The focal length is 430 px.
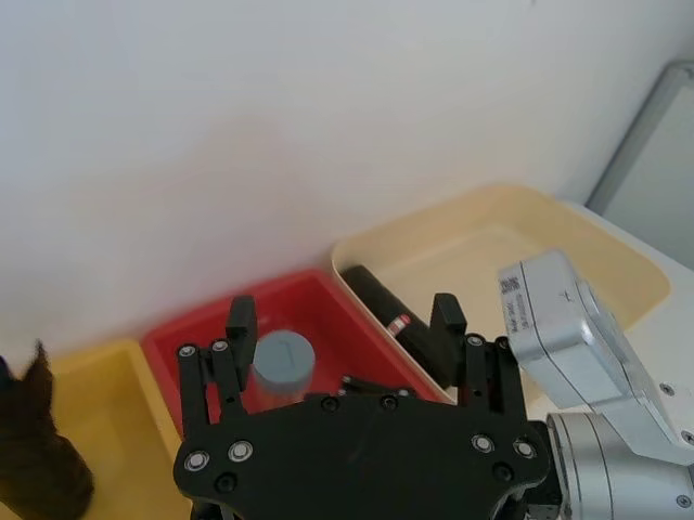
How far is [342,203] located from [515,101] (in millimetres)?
261

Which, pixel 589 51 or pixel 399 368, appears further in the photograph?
pixel 589 51

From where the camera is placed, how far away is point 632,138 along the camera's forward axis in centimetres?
77.5

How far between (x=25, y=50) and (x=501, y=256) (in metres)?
0.562

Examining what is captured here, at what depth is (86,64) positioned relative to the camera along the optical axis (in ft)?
0.792

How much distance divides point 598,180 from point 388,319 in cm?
68.4

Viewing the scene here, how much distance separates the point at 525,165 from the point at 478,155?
0.135m

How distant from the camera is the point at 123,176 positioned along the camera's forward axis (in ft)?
0.966

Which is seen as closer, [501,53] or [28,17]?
[28,17]

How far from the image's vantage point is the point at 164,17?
250mm

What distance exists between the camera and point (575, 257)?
572 millimetres

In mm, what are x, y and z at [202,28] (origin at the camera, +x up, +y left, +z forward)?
(147, 90, 266)

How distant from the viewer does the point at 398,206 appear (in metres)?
0.518

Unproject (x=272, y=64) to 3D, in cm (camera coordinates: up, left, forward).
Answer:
(14.4, 5.3, 30.9)

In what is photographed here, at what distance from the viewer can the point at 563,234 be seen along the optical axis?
57.6 centimetres

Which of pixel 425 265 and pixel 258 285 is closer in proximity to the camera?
pixel 258 285

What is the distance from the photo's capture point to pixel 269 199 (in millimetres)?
391

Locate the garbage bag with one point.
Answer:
[373, 301]
